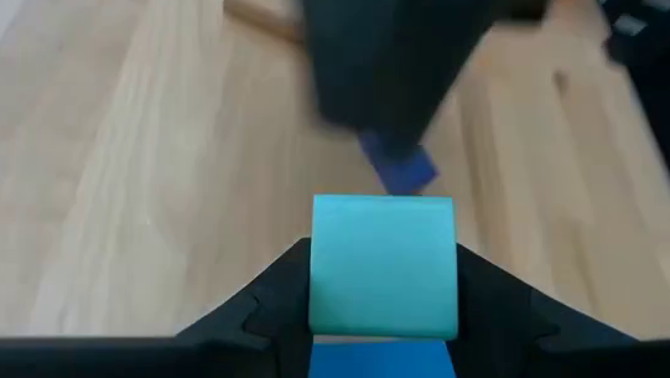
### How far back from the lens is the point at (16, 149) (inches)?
6.2 inches.

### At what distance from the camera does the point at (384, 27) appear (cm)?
7.6 centimeters.

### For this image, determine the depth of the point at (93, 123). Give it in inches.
6.8 inches.

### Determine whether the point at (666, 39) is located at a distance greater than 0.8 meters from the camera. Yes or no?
No.

